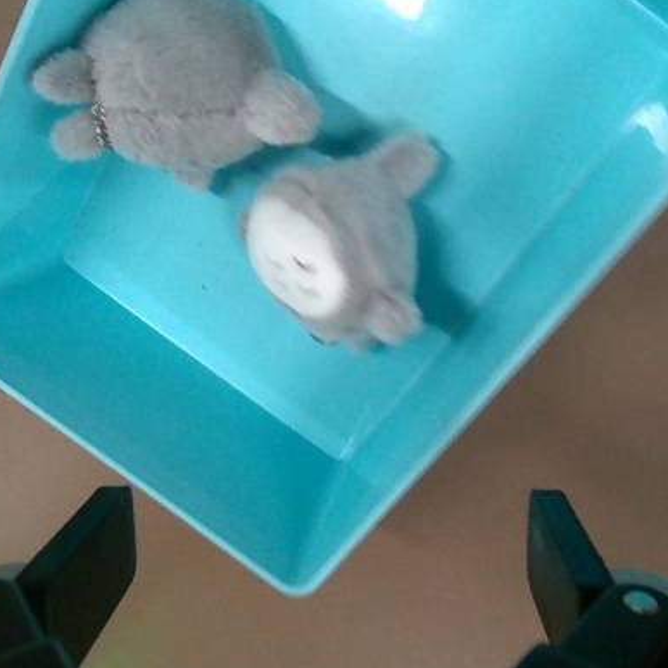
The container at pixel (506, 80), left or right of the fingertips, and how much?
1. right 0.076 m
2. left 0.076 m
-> 1
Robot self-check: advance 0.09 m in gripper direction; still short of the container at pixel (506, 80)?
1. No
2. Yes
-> 2
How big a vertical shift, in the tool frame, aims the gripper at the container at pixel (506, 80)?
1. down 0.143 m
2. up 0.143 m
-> 2
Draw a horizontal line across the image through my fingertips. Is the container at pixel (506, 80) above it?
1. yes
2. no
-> 1
